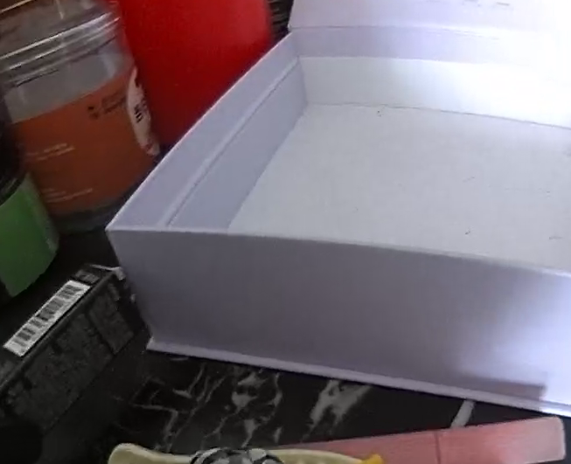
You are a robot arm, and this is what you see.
From the camera's point of view, is point <294, 65> or point <537, 49> farther away? Answer in JSON.
Answer:
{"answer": "point <294, 65>"}
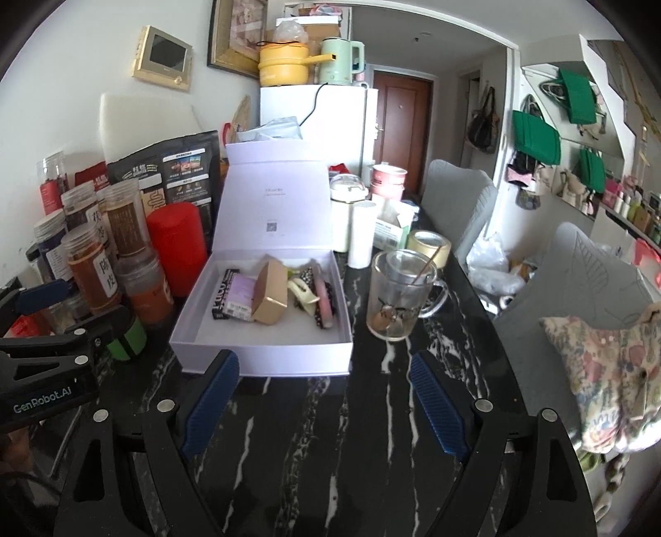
From the camera's point of view, is point <244, 260> or point <506, 222> farther away? Answer in JSON.
Answer:
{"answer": "point <506, 222>"}
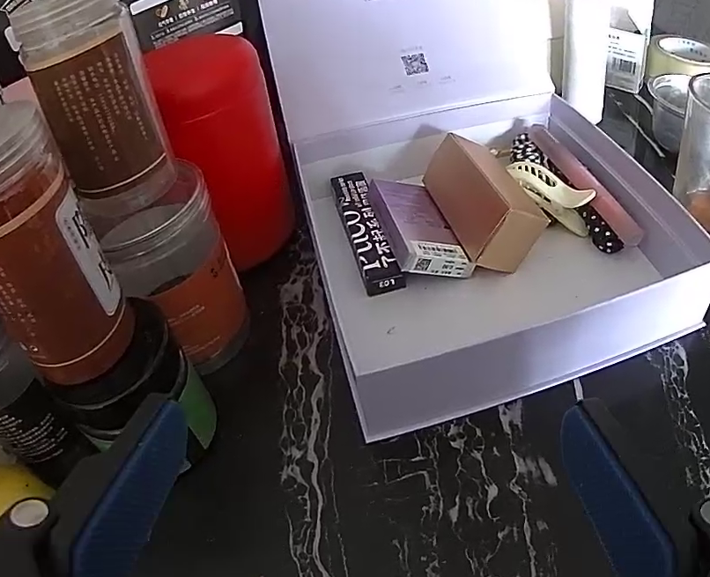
From the camera's point of view, is point <461, 39> or point <293, 477> farther away? Answer in JSON.
Answer:
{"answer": "point <461, 39>"}
